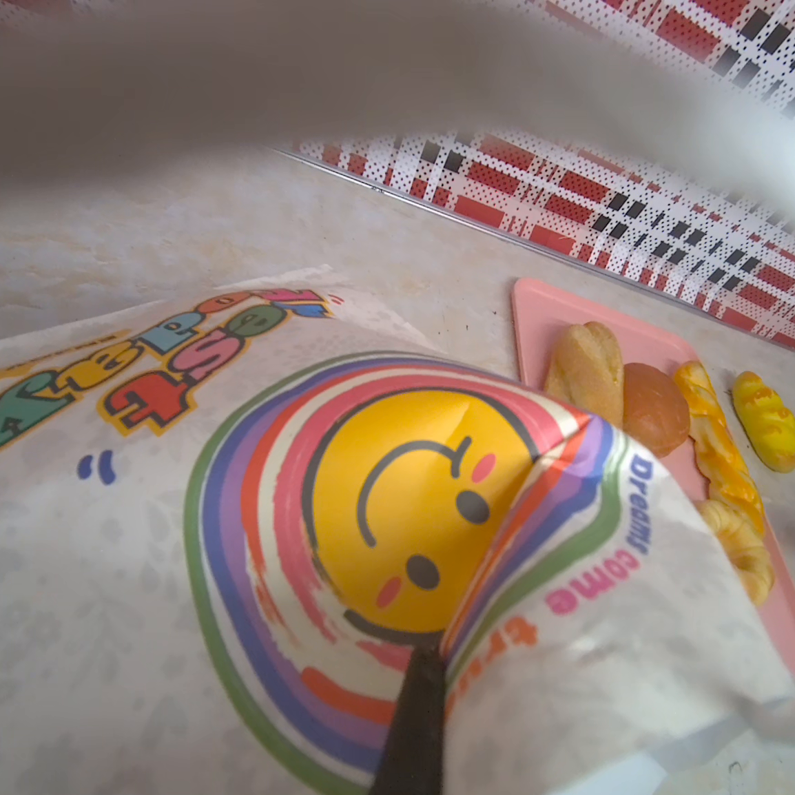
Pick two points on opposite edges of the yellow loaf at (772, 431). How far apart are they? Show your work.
Physical span ≈ 12.2 cm
Endpoints: (744, 372), (791, 470)
Span in pixels = √((791 - 744)² + (470 - 372)²) = 109 px
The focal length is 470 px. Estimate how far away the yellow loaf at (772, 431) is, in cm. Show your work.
Depth = focal length · physical span / span in pixels = 470 · 12.2 / 109 = 52.6 cm
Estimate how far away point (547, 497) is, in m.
0.11
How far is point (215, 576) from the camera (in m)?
0.12
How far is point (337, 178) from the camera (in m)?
0.51
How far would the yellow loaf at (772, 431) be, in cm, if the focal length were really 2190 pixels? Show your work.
Depth = focal length · physical span / span in pixels = 2190 · 12.2 / 109 = 245.1 cm
